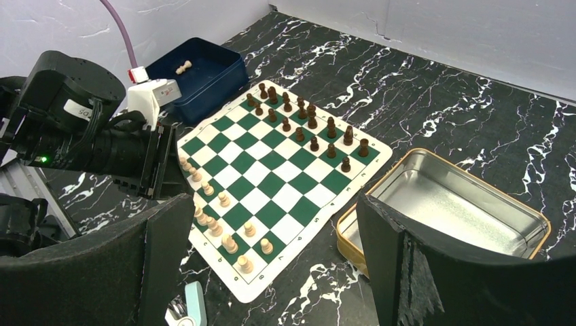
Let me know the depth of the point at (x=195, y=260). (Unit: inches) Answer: 16.8
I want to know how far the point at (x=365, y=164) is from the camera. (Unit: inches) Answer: 19.0
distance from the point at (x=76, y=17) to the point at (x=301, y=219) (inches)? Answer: 22.9
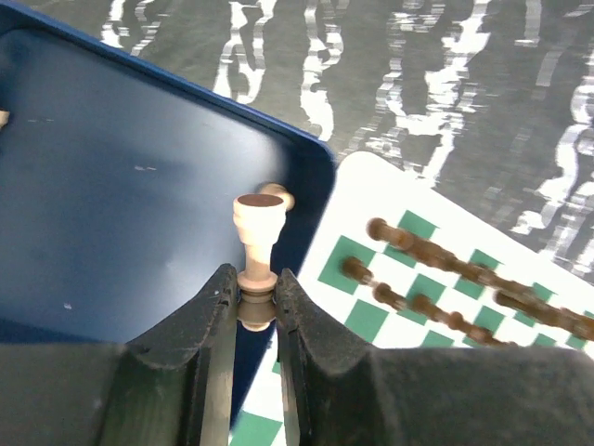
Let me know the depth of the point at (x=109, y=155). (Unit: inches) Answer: 8.7
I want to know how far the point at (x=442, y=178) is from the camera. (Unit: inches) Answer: 11.9
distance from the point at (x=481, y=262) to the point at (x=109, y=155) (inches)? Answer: 11.2
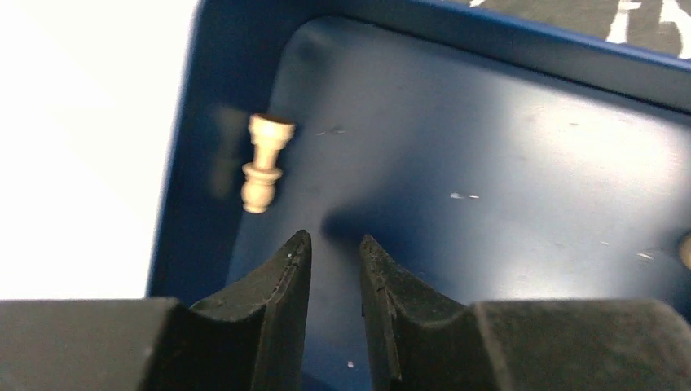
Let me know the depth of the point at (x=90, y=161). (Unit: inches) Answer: 7.7
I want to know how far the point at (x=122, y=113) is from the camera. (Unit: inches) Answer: 7.1
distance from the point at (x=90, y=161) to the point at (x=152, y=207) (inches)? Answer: 1.9
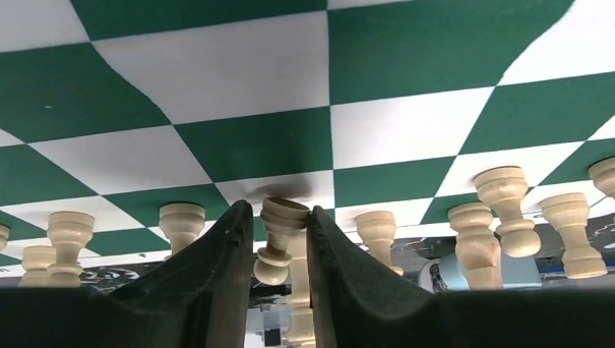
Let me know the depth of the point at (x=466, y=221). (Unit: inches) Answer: 6.9
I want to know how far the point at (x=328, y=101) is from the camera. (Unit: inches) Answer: 3.8
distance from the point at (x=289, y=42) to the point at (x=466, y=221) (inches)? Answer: 5.0
